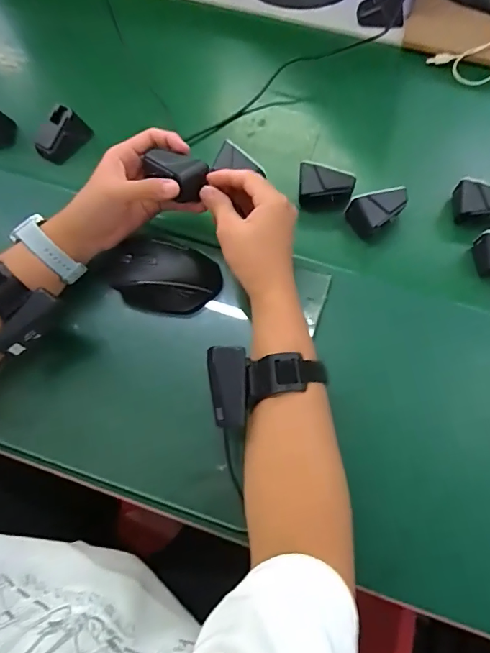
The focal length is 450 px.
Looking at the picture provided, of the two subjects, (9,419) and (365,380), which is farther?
(365,380)

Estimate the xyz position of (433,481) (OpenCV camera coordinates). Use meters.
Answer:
(0.269, 0.220, 0.621)

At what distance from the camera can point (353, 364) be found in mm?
677

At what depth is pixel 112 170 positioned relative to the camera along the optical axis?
46.6 cm

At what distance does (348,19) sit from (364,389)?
1.854 feet

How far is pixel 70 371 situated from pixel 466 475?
52.9 centimetres

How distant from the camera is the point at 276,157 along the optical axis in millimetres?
582

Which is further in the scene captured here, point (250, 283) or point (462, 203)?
point (462, 203)

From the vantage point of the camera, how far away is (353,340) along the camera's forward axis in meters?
0.682

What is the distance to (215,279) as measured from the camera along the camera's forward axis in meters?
0.500

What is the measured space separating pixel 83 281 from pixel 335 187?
30.5cm

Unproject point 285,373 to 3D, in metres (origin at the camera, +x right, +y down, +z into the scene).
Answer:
(0.036, 0.040, 0.384)

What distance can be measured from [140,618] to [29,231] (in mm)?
377

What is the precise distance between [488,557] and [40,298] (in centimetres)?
60.1

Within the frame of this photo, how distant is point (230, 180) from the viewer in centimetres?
44.1

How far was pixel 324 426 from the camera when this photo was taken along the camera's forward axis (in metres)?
0.384

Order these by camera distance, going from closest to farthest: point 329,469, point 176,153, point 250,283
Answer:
point 329,469
point 250,283
point 176,153

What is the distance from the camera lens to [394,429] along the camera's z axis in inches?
25.75

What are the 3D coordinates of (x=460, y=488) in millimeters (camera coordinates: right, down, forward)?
(296, 223, 598)

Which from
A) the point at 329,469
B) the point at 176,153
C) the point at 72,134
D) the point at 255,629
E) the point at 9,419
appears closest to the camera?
the point at 255,629

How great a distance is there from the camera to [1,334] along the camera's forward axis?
435 millimetres

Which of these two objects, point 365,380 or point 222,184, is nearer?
point 222,184

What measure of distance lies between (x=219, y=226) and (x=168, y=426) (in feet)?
0.815
